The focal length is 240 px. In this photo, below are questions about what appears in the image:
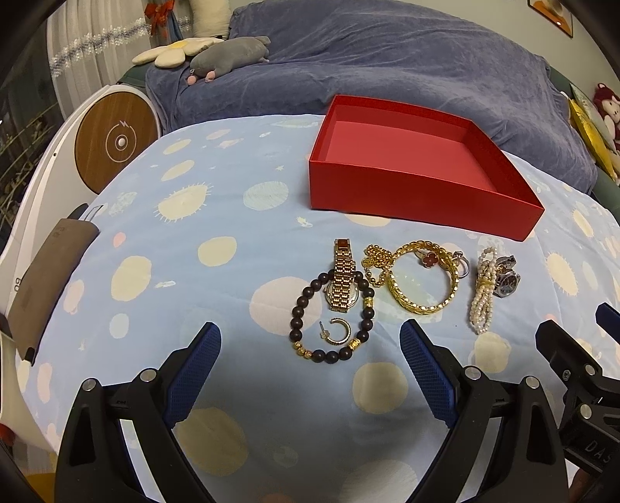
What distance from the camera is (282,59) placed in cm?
90.8

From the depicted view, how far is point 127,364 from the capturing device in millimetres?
126

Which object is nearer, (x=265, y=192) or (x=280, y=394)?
(x=280, y=394)

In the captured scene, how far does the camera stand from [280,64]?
837 mm

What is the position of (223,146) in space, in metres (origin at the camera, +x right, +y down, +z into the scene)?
(-0.133, -0.172, 0.316)

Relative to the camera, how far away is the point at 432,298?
0.16m

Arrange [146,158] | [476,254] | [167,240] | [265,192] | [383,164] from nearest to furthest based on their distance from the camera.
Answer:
[476,254] < [167,240] < [265,192] < [383,164] < [146,158]

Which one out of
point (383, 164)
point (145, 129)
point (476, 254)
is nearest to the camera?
point (476, 254)

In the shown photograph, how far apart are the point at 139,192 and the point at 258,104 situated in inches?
27.36

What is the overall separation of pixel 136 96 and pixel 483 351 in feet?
4.01

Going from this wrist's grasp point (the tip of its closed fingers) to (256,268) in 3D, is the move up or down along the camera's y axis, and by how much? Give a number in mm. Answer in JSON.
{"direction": "up", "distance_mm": 29}

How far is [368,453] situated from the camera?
0.10 m

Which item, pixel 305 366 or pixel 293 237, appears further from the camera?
pixel 293 237

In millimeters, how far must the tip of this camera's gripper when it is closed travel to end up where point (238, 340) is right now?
52

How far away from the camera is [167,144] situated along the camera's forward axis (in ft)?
1.17

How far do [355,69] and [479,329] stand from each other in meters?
1.02

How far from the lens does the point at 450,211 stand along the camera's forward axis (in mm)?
185

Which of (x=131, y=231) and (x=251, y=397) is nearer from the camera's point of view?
(x=251, y=397)

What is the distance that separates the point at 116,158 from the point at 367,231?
986mm

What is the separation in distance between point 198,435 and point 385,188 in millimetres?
222

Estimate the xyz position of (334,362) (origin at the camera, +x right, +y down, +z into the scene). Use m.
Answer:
(0.013, 0.060, 0.132)

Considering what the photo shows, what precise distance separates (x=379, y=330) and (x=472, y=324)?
0.07 meters

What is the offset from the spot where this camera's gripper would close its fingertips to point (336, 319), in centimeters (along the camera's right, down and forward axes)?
(1.6, 0.3, 1.8)

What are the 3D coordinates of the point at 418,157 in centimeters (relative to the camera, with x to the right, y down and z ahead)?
(14.4, -13.9, 28.0)

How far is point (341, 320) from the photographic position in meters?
0.15

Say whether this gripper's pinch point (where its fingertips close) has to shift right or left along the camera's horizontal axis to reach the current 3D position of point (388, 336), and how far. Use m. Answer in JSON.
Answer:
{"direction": "right", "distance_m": 0.050}

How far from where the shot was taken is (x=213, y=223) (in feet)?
0.69
